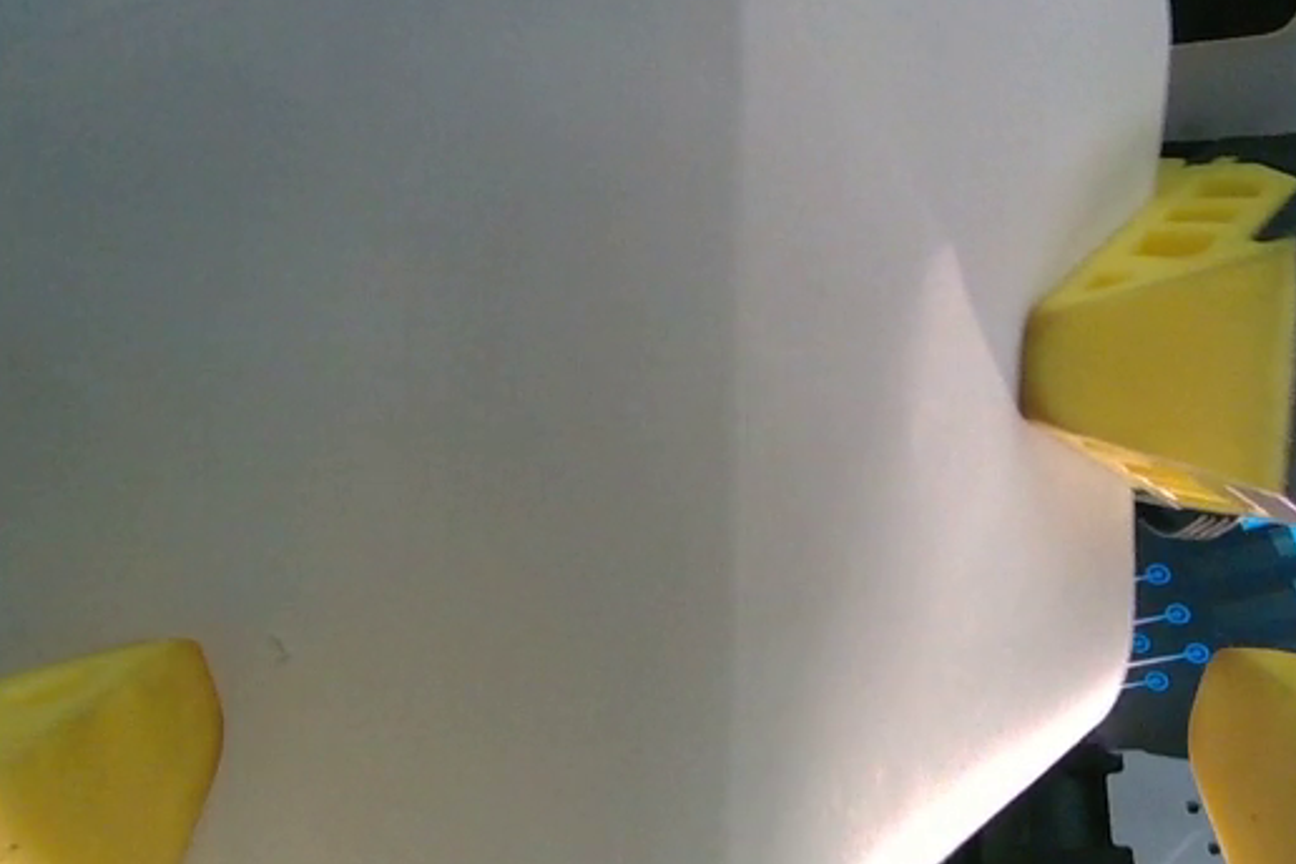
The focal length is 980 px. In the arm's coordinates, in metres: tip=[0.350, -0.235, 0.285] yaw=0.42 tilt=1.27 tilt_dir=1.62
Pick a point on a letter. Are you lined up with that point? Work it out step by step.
Letter: at (508, 292)
Spot straight below the gripper: (650, 710)
Offset right in the picture ≈ -0.029 m
Offset up in the picture ≈ 0.031 m
Picture right, in the arm's axes = (cos(yaw), sin(yaw)) = (cos(0.42), sin(0.42)) = (0.913, 0.408)
Picture up, in the arm's axes = (-sin(yaw), cos(yaw)) = (-0.408, 0.913)
Move = offset right * picture right + offset up * picture up = -0.029 * (0.913, 0.408) + 0.031 * (-0.408, 0.913) = (-0.039, 0.016) m
Goal = tip + move = (0.350, -0.235) + (-0.039, 0.016) = (0.311, -0.219) m
Distance to move = sqrt((-0.039)^2 + 0.016^2) = 0.042 m
Lined up (within 0.02 m)? 0.042 >= 0.02, so no
